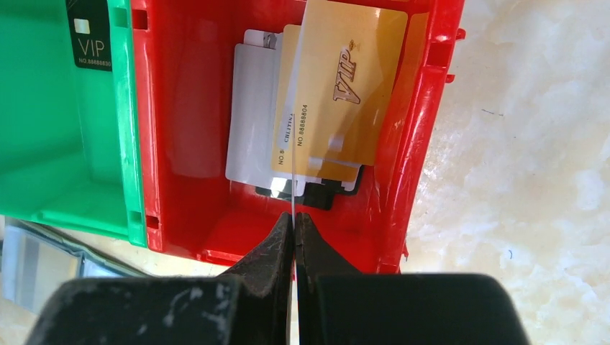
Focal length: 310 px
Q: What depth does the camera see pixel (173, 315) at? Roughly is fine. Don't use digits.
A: three centimetres
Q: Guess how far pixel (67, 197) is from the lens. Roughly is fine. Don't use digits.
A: twenty-two centimetres
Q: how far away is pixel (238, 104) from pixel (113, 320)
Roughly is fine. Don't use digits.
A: seventeen centimetres
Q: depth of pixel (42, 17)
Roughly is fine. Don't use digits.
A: nineteen centimetres
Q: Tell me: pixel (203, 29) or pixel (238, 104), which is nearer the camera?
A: pixel (203, 29)
